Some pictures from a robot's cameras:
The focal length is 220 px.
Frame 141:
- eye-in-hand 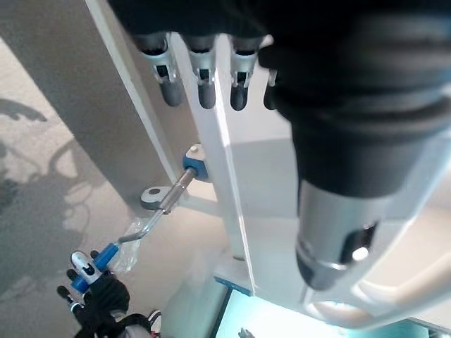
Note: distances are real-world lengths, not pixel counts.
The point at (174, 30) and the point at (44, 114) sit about 59.4 centimetres from each other.
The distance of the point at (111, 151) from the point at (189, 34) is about 67.3 centimetres.
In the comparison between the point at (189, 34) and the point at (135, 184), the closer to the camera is the point at (189, 34).
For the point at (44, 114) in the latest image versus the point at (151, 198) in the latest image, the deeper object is the point at (151, 198) in the latest image.
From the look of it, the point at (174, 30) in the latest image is 7.5 centimetres from the camera.
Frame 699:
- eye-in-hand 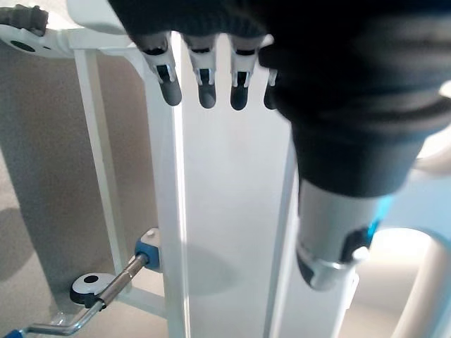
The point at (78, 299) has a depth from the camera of 58.9 centimetres.
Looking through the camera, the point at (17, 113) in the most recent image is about 47.9 centimetres away.
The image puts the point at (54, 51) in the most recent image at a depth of 41.8 centimetres.
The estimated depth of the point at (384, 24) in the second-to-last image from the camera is 4.3 centimetres.
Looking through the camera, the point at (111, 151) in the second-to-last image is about 65.6 centimetres away.
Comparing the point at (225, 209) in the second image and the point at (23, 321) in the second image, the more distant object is the point at (23, 321) in the second image.
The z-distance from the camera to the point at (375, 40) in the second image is 4.4 centimetres.
